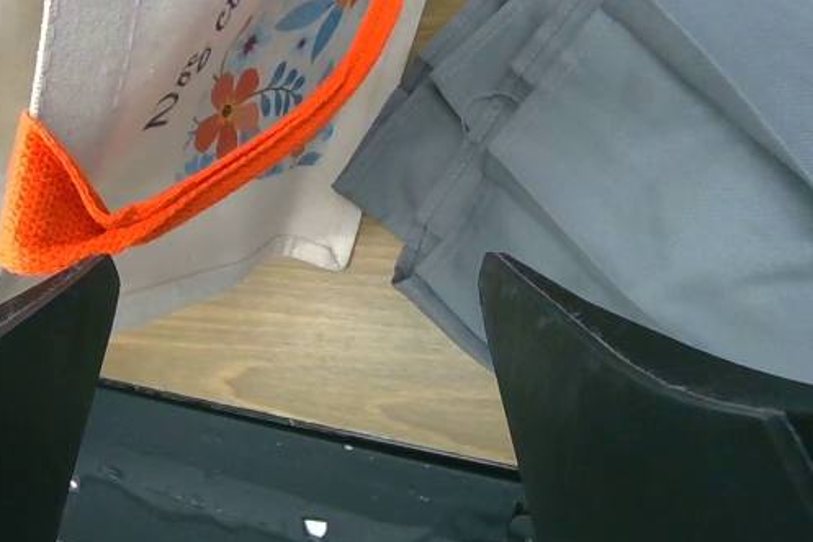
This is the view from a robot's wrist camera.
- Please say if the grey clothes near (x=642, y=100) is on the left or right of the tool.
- Easy: right.
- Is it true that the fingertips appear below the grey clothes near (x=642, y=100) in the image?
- Yes.
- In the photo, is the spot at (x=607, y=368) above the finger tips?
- No.
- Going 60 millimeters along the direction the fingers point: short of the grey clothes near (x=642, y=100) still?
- yes
